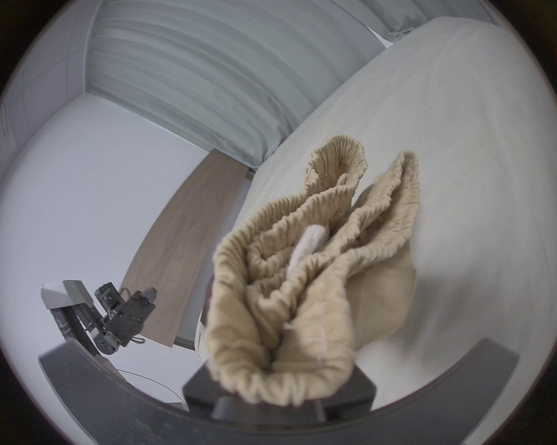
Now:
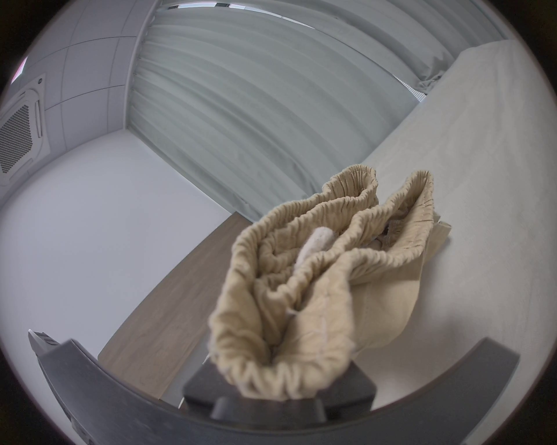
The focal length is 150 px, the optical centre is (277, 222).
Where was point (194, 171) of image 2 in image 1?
[167, 116]
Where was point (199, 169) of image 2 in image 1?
[172, 113]
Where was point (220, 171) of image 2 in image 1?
[195, 110]
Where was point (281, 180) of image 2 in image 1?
[257, 112]
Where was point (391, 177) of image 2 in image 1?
[351, 100]
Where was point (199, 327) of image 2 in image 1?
[200, 253]
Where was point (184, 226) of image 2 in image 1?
[167, 169]
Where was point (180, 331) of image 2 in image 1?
[183, 260]
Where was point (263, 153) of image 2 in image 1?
[239, 88]
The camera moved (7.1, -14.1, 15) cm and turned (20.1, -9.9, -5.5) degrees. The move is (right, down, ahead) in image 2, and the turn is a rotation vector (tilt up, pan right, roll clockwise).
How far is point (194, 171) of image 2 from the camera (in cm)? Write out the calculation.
Same point in image 1: (167, 116)
Lens distortion: too large to triangulate
Estimated depth ≈ 125.3 cm
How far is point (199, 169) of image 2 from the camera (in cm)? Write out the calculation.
Same point in image 1: (172, 113)
Lens distortion: too large to triangulate
Estimated depth ≈ 123.9 cm
